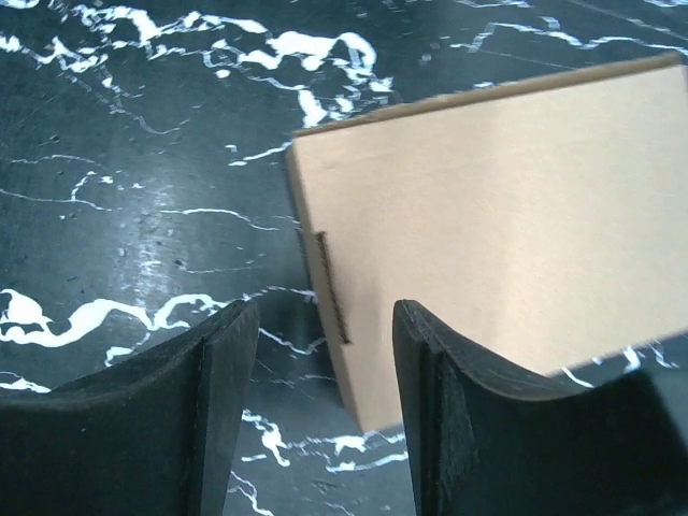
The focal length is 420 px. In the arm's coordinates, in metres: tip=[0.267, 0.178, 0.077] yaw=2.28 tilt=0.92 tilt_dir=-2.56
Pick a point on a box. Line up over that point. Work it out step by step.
Box: at (517, 206)
Going straight down, the gripper lands at: (304, 299)
Gap right in the picture ≈ 0.094 m
Gap up in the picture ≈ 0.043 m
Picture right, in the arm's axes = (cos(yaw), sin(yaw)) = (cos(2.28), sin(2.28)) = (-0.651, 0.759)
Picture up, in the arm's axes = (-sin(yaw), cos(yaw)) = (-0.759, -0.651)
Move = gap right × picture right + gap up × picture up = 0.094 × (-0.651, 0.759) + 0.043 × (-0.759, -0.651) = (-0.094, 0.043) m
New position = tip + move = (0.267, 0.178) + (-0.094, 0.043) = (0.173, 0.221) m
Length of the move = √((-0.094)² + 0.043²) = 0.103 m
Already lined up (within 0.02 m)? 0.103 ≥ 0.02, so no
